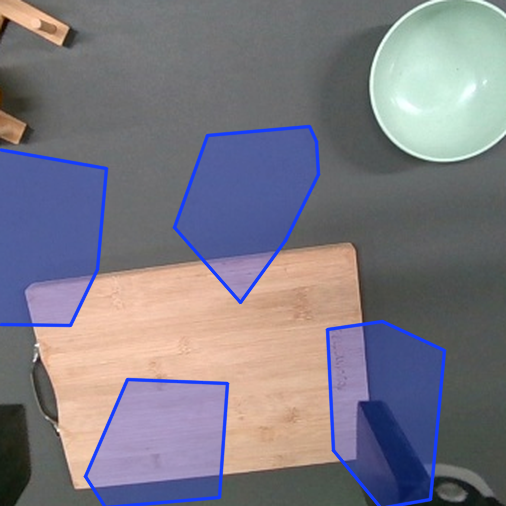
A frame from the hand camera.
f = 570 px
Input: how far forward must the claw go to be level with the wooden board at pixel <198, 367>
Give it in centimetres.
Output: 40.8 centimetres
